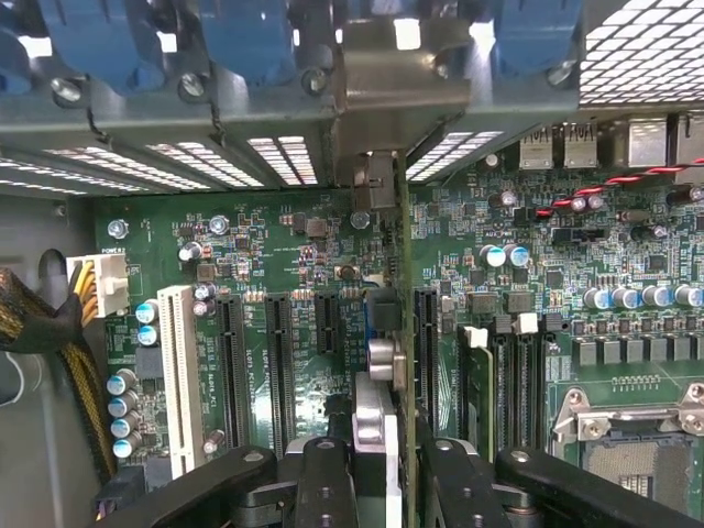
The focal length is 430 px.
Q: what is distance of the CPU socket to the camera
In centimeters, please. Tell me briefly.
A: Maybe 19.2 centimetres.
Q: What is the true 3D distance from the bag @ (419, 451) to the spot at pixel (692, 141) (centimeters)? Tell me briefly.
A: No bag in view, so I can't say.
